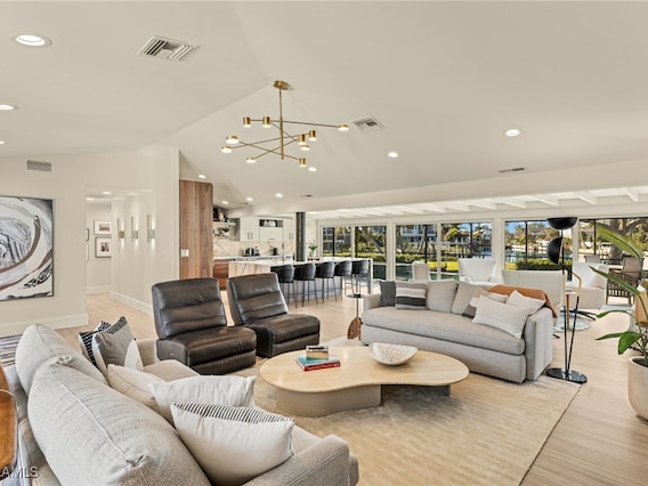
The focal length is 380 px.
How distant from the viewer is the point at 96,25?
214 centimetres

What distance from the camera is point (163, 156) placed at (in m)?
7.08

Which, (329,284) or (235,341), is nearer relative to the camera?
(235,341)

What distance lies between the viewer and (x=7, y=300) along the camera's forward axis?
218 inches

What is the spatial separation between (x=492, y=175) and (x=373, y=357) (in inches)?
159

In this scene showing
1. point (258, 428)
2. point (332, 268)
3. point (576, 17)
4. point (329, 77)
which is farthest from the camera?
point (332, 268)

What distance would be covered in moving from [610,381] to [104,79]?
5353 mm

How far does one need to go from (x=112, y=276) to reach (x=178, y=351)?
6383 mm

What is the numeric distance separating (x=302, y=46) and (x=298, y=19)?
18.8 inches

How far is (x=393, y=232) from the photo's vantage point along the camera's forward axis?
11617mm

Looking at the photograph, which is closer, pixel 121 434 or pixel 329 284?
pixel 121 434

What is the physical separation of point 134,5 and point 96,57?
648 millimetres

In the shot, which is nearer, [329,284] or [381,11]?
[381,11]

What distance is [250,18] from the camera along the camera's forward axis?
278 cm

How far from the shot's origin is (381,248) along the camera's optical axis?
1207cm

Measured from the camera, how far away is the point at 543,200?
744 centimetres

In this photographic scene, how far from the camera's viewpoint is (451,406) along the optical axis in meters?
3.22

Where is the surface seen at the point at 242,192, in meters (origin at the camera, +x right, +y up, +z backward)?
(-2.09, 1.30, -9.62)

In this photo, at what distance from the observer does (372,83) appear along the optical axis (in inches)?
145

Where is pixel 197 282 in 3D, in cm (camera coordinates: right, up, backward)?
(-147, -46, -438)

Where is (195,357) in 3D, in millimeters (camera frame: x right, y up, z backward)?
(-1246, -1116, -3653)

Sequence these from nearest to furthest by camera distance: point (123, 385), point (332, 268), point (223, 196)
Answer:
point (123, 385), point (332, 268), point (223, 196)

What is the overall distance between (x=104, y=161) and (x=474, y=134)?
6001mm
